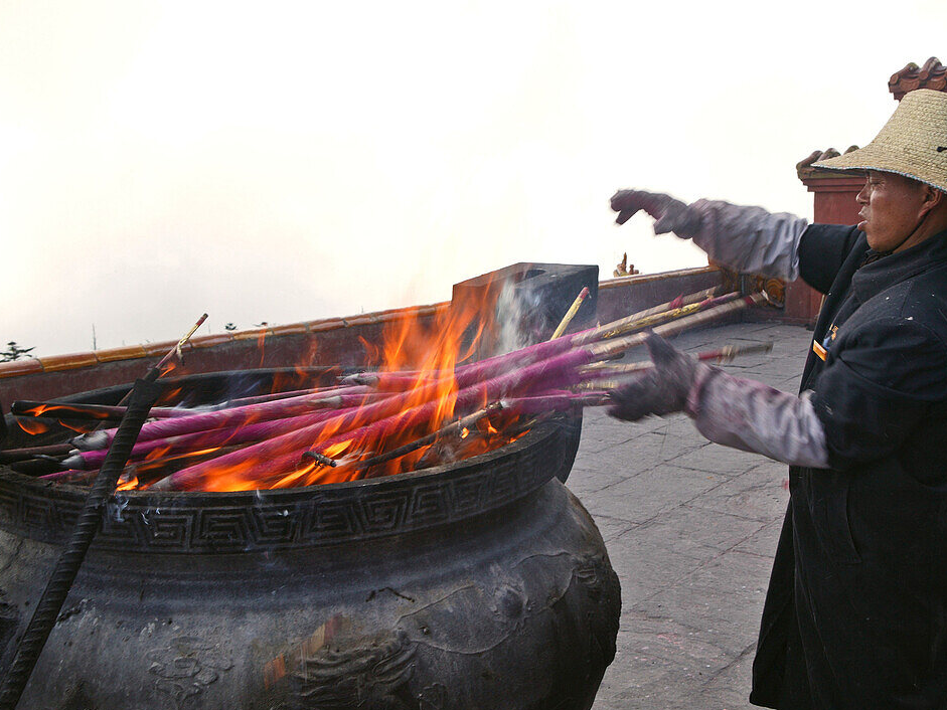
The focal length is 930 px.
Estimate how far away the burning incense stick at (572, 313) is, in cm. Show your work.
Opposite edges: (587, 287), (554, 340)
Actual span ~ 17.8 cm
Span in pixels = sqrt((587 - 554)**2 + (340 - 287)**2) = 62 px
Depth = focal length * actual span / span in pixels = 930 * 17.8 / 62 = 267.0 cm
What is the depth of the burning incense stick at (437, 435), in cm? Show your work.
Opposite edges: (355, 469), (505, 405)
Actual span ~ 36.7 cm
Span in pixels = sqrt((505 - 355)**2 + (469 - 405)**2) = 163 px
Depth = focal length * actual span / span in pixels = 930 * 36.7 / 163 = 209.4 cm
